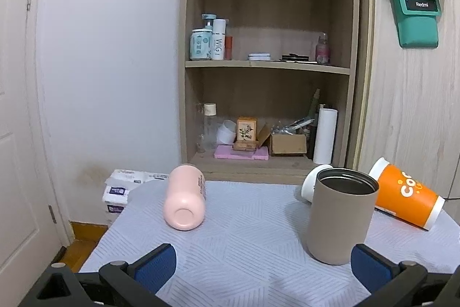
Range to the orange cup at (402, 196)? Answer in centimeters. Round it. Around 40 cm.
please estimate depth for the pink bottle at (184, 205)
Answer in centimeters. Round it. Roughly 35 cm.
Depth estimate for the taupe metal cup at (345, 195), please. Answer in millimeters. About 275 mm from the camera.
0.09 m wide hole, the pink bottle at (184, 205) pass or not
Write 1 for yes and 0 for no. 1
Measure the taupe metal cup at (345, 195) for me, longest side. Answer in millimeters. It's 119 mm long.
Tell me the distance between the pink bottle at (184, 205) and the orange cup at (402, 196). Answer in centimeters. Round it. Around 33 cm, point to point.
